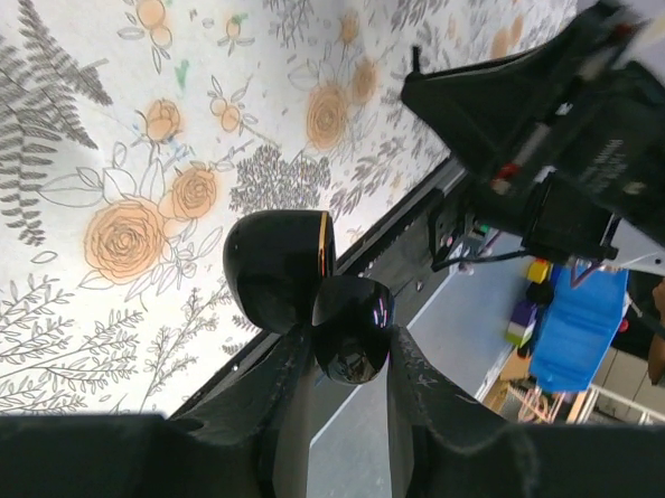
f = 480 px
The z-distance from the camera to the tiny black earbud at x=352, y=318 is 12.2 centimetres.
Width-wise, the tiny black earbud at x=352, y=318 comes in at 2.0 centimetres.
